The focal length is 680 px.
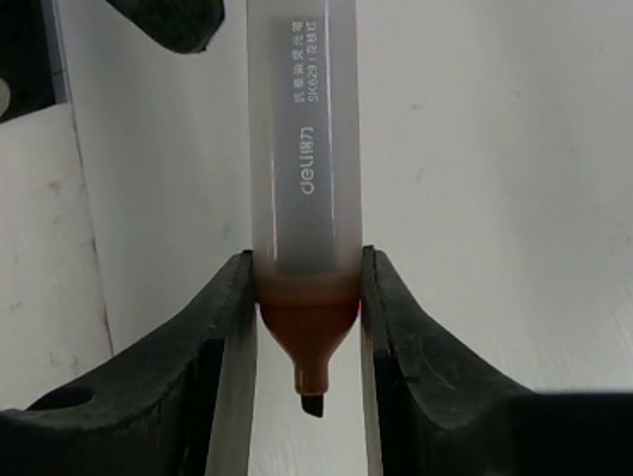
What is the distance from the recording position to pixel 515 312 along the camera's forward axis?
12.68 inches

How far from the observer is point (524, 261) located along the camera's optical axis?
32.4 cm

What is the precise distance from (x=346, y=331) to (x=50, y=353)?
0.27m

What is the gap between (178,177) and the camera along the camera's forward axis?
0.37m

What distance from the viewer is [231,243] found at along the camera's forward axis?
0.36 metres

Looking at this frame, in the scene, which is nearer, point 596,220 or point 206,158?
point 596,220

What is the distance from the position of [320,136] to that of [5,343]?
0.30 m

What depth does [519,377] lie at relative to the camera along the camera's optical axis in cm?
31.8

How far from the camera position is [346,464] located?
330 mm

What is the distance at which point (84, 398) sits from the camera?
0.07 meters

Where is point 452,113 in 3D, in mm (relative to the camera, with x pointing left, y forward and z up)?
(-70, 343, 64)

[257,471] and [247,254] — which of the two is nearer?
[247,254]

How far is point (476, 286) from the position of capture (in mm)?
328

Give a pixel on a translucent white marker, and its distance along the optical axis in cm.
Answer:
(303,105), 13.9 cm

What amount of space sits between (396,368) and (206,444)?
0.081 ft

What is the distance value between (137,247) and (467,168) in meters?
0.18

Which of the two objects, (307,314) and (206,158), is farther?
(206,158)

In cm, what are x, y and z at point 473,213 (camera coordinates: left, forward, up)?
(-7.7, 33.3, 1.3)
